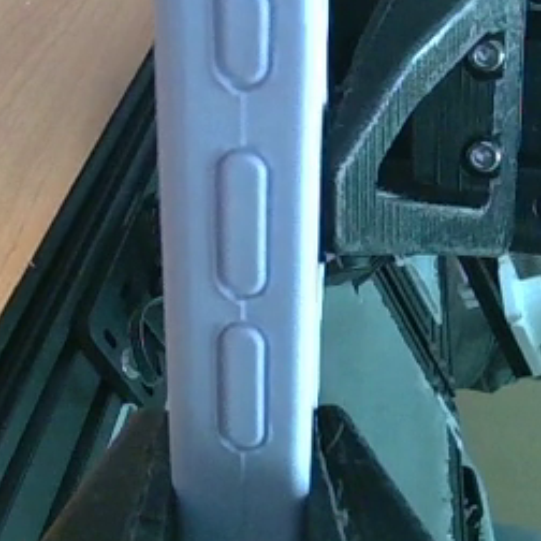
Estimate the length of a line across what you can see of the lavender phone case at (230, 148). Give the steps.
Real size ≈ 1.2 cm
Edge pixels: (159, 148), (320, 148)
Size in the image = 320 − 159 = 161 px
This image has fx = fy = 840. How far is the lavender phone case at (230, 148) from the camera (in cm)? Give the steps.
Distance from the camera = focal length × real size / size in the image = 840 × 1.2 / 161 = 6.3 cm
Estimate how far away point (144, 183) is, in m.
0.495
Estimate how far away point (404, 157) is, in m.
0.178
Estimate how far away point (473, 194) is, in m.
0.173
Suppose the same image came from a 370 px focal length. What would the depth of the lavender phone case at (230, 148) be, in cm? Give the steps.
Distance from the camera = focal length × real size / size in the image = 370 × 1.2 / 161 = 2.8 cm
